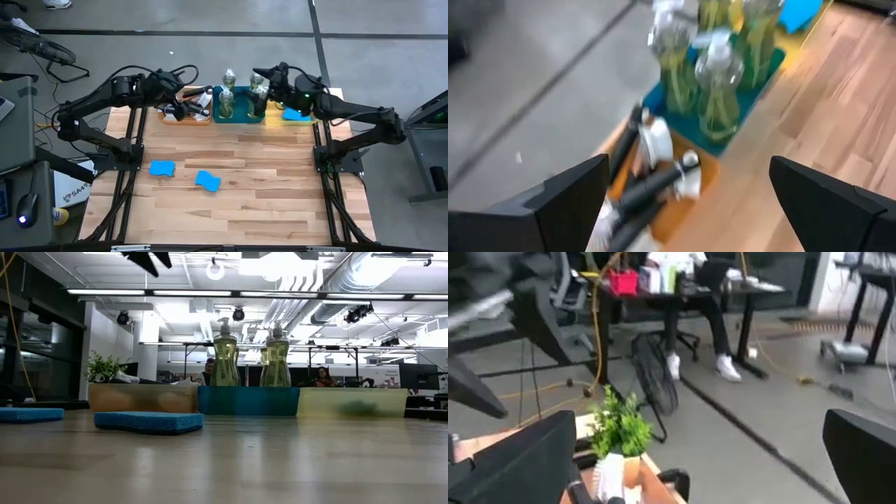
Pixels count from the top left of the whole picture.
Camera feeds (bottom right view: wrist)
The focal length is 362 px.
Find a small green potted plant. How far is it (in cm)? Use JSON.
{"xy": [615, 423], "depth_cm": 62.8}
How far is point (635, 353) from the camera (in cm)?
235.8
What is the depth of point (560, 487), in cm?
9.4
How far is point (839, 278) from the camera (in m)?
4.973
